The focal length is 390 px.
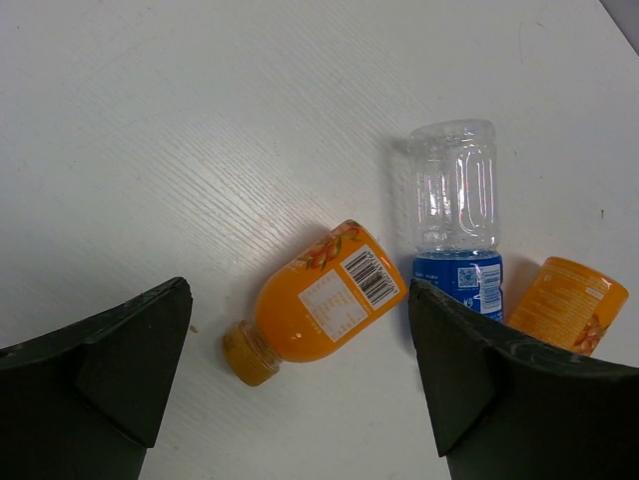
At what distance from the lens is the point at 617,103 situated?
404mm

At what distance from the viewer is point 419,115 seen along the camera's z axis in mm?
327

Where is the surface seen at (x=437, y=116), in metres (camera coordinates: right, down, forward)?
(0.107, -0.108, 0.333)

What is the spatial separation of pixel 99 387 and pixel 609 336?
18.52 inches

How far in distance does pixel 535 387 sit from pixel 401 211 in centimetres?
26.3

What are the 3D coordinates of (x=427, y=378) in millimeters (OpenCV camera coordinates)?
(37, 43, 125)

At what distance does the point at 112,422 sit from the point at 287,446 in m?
0.22

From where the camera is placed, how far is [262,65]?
0.28m

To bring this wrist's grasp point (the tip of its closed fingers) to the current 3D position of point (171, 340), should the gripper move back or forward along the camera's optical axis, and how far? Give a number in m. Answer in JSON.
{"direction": "back", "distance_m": 0.019}

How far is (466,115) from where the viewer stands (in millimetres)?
342

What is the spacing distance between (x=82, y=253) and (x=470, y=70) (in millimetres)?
342

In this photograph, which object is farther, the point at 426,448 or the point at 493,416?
the point at 426,448

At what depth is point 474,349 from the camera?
3.43 inches

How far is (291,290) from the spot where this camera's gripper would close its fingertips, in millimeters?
82

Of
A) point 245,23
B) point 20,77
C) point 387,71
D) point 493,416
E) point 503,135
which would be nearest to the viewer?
point 493,416

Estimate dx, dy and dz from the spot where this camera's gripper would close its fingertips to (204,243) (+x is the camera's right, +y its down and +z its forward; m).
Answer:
(-0.069, -0.017, 0.120)

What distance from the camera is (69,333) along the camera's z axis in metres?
0.09

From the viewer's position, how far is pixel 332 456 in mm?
296

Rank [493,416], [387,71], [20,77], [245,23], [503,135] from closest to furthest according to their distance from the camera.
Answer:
[493,416] → [20,77] → [245,23] → [387,71] → [503,135]

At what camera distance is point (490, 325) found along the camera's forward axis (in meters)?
0.10

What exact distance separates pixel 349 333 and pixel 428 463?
0.17m

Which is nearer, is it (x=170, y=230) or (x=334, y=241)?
(x=334, y=241)

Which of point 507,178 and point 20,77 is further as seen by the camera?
point 507,178

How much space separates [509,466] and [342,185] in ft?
0.80

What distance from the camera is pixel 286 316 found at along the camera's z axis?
0.750 feet

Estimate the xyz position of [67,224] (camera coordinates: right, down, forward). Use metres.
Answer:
(-0.153, -0.012, 0.242)

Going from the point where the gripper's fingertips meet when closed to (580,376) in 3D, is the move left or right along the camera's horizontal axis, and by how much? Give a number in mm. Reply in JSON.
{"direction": "right", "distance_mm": 44}
